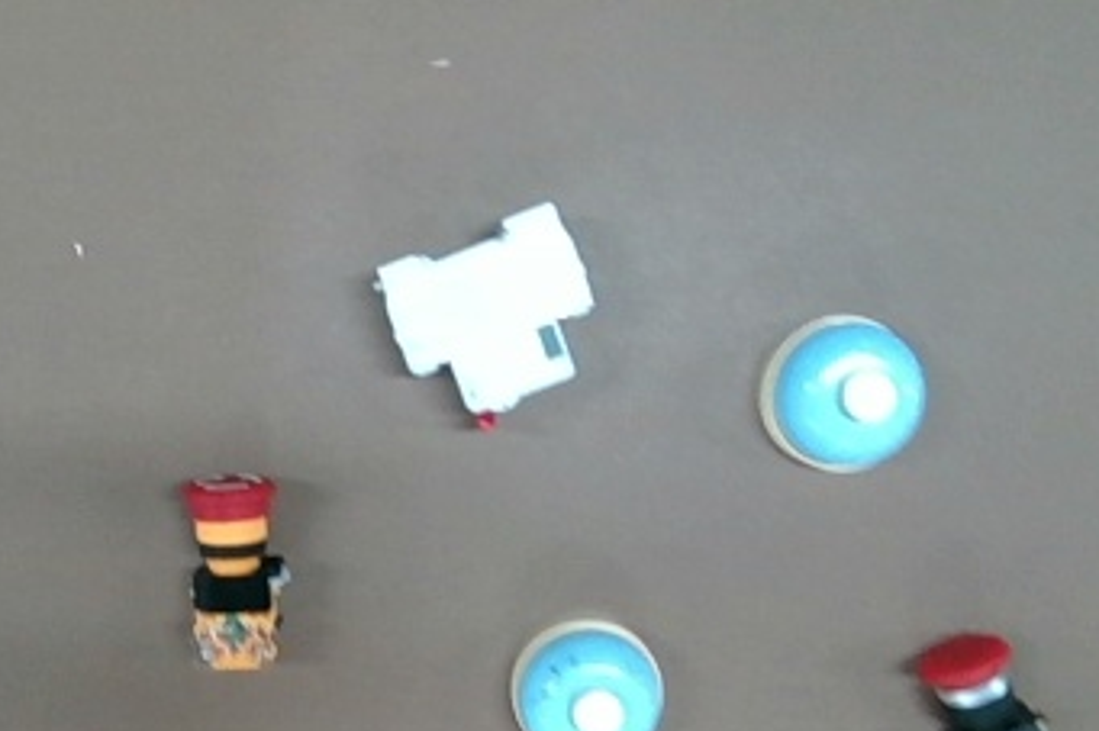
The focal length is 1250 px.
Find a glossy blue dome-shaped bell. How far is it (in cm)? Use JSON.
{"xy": [846, 384], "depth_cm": 48.9}
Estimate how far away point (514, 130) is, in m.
0.508
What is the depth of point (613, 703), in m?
0.503
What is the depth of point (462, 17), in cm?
50.2
